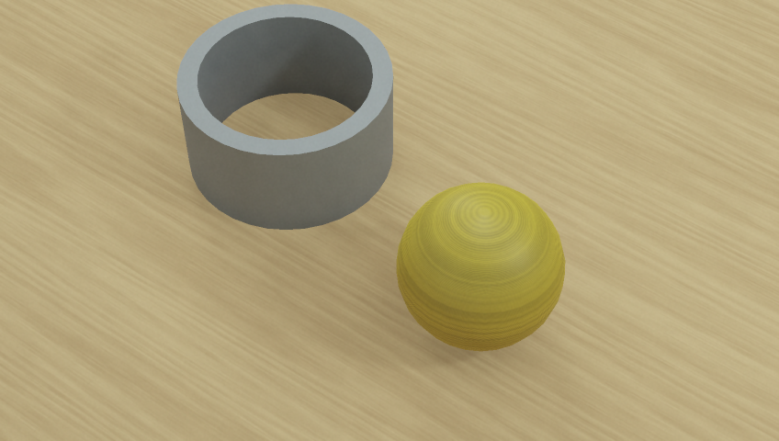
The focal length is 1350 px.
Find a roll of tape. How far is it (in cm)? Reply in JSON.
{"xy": [279, 66], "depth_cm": 63.0}
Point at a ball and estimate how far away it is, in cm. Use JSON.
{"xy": [480, 266], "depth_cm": 50.1}
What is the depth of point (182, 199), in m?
0.601
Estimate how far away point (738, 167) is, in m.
0.613
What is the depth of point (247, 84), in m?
0.631
